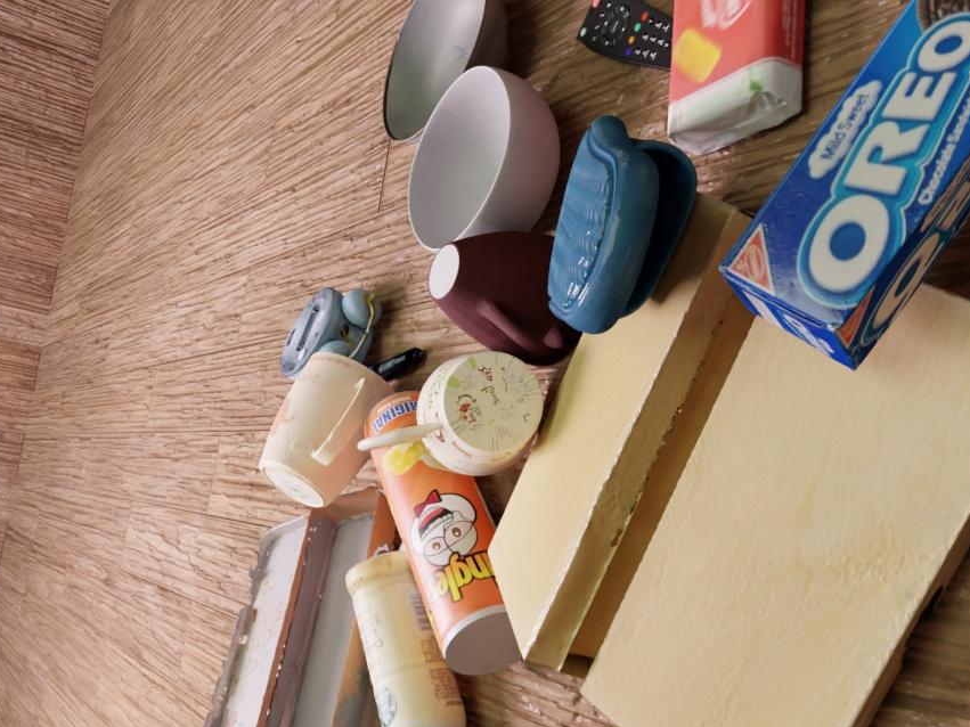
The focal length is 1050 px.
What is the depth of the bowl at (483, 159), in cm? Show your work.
Edge pixels: (482, 65), (481, 235)
Physical size across the view ≈ 12.0 cm
Size in pixels = √((482 - 481)² + (235 - 65)²) = 170 px
Depth = focal length × physical size / size in pixels = 1050 × 12.0 / 170 = 74.1 cm
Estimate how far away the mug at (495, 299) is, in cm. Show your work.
Edge pixels: (438, 251), (575, 346)
Physical size across the view ≈ 10.7 cm
Size in pixels = √((575 - 438)² + (346 - 251)²) = 167 px
Depth = focal length × physical size / size in pixels = 1050 × 10.7 / 167 = 67.3 cm
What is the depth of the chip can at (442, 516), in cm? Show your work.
Edge pixels: (395, 393), (496, 672)
Physical size across the view ≈ 20.3 cm
Size in pixels = √((496 - 395)² + (672 - 393)²) = 297 px
Depth = focal length × physical size / size in pixels = 1050 × 20.3 / 297 = 71.8 cm
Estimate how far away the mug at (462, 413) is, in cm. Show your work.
Edge pixels: (362, 439), (534, 439)
Physical size across the view ≈ 10.6 cm
Size in pixels = 534 - 362 = 172 px
Depth = focal length × physical size / size in pixels = 1050 × 10.6 / 172 = 64.7 cm
